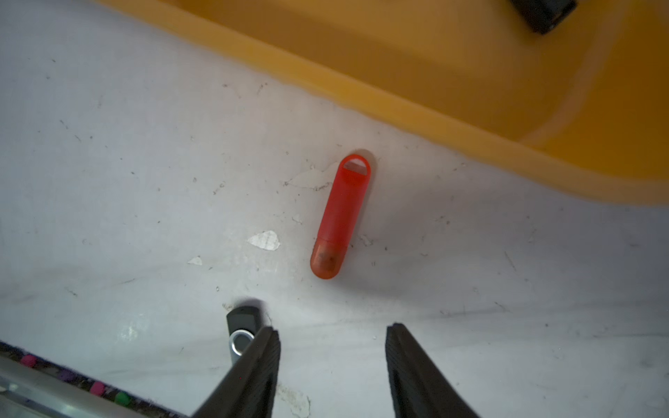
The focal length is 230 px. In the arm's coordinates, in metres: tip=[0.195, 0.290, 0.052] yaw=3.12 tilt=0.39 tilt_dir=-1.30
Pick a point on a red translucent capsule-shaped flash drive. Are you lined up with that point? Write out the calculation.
Red translucent capsule-shaped flash drive: at (340, 217)
Where the gripper would land: (340, 293)
Gap right in the image ≈ 0.000 m
Gap up in the image ≈ 0.042 m
Image right, in the arm's axes = (cos(yaw), sin(yaw)) = (cos(3.12), sin(3.12)) = (-1.000, 0.022)
Image up, in the arm's axes = (-sin(yaw), cos(yaw)) = (-0.022, -1.000)
Move = gap right × image right + gap up × image up = 0.000 × (-1.000, 0.022) + 0.042 × (-0.022, -1.000) = (-0.001, -0.042) m
New position = tip + move = (0.195, 0.290) + (-0.001, -0.042) = (0.194, 0.248) m
Length of the move = √((-0.001)² + (-0.042)²) = 0.042 m
Lined up (within 0.02 m)? 0.042 ≥ 0.02, so no
